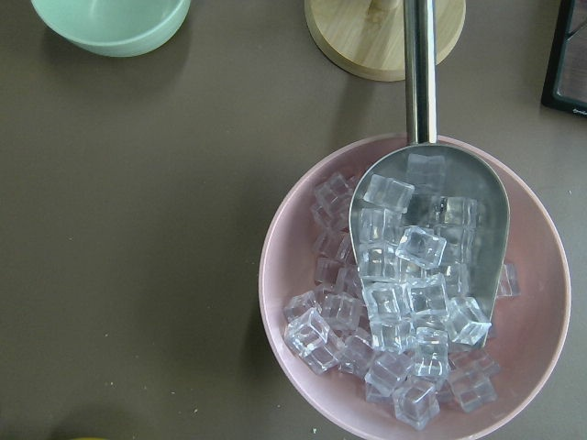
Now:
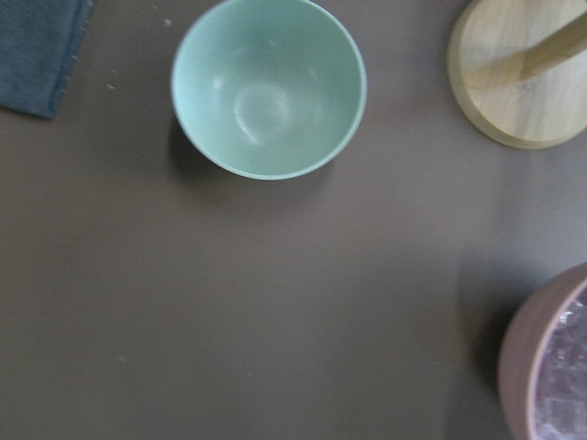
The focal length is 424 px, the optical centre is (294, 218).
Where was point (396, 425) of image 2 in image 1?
[194, 311]
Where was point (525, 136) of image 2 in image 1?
[364, 63]
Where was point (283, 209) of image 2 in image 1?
[130, 98]
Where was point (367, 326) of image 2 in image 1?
[185, 213]
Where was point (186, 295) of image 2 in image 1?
[29, 158]
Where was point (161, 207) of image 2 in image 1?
[27, 82]
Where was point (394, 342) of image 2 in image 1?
[208, 232]
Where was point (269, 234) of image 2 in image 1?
[113, 117]
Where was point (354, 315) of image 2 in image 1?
[175, 201]
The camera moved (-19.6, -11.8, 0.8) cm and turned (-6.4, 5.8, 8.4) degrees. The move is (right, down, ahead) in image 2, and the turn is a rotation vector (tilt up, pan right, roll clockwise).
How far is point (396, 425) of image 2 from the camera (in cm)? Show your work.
Same point in image 1: (194, 311)
Lens distortion: small
With the camera's turn undone = (194, 311) rotated by (6.4, -5.8, -8.4) degrees = (162, 281)
Parallax in x = 162 - 396 = -234 px
Pixels from centre = 162 - 294 = -132 px
Depth = (focal length * move right - pixels from centre * move ahead) / parallax = (424 * (-19.6) - (-132) * 0.8) / (-234) = (-8310.4 - (-105.6)) / (-234) = -8204.8 / (-234) = 35.1 cm
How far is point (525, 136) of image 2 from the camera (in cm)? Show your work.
Same point in image 1: (364, 63)
Lens distortion: small
With the camera's turn undone = (364, 63) rotated by (6.4, -5.8, -8.4) degrees = (295, 3)
Parallax in x = 295 - 525 = -230 px
Pixels from centre = 295 - 294 = 1 px
Depth = (focal length * move right - pixels from centre * move ahead) / parallax = (424 * (-19.6) - 1 * 0.8) / (-230) = (-8310.4 - 0.8) / (-230) = -8311.2 / (-230) = 36.1 cm
